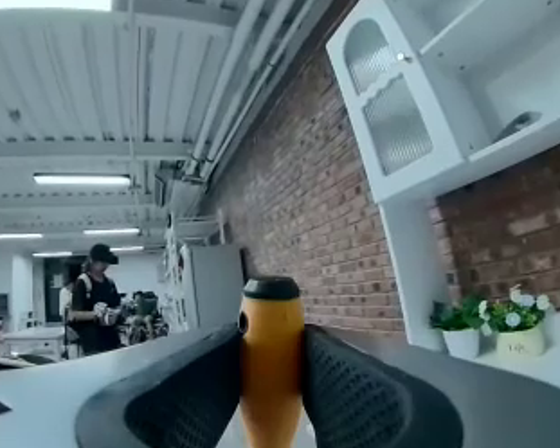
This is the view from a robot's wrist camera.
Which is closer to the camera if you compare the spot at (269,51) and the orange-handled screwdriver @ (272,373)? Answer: The closer one is the orange-handled screwdriver @ (272,373).
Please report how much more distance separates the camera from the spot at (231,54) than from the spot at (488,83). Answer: It's 3.0 ft farther away.
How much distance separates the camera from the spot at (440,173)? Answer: 1.9 ft.
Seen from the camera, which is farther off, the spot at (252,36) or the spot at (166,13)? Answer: The spot at (252,36), I'd say.
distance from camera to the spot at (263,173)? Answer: Its depth is about 7.4 ft.
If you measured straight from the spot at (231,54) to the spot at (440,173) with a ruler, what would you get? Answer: It comes to 5.1 ft.
